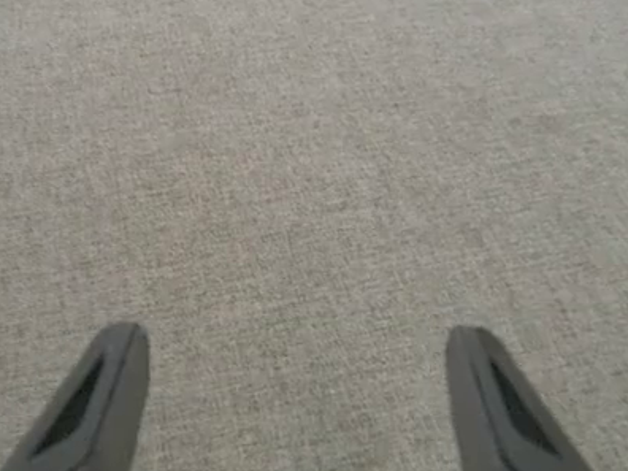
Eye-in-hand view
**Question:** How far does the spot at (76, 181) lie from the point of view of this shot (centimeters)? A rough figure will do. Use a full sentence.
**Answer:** Relative to the camera, the spot at (76, 181) sits at a depth of 22 centimeters.

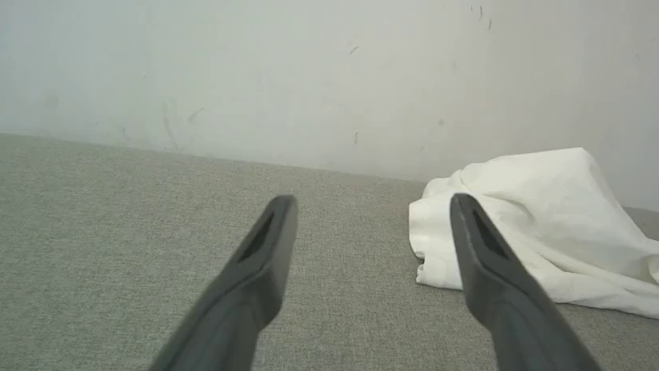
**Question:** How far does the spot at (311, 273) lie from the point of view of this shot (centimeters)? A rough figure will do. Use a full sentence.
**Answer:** Relative to the camera, the spot at (311, 273) sits at a depth of 30 centimeters.

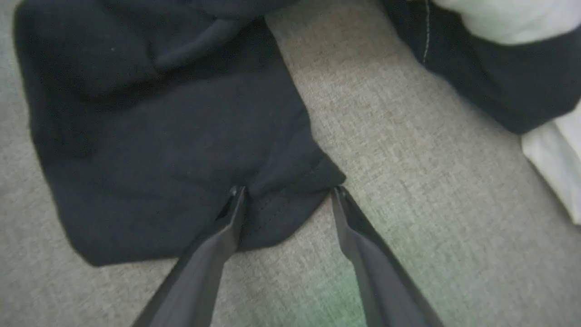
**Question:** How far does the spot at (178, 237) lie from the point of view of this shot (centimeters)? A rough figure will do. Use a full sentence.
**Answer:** Relative to the camera, the spot at (178, 237) sits at a depth of 9 centimeters.

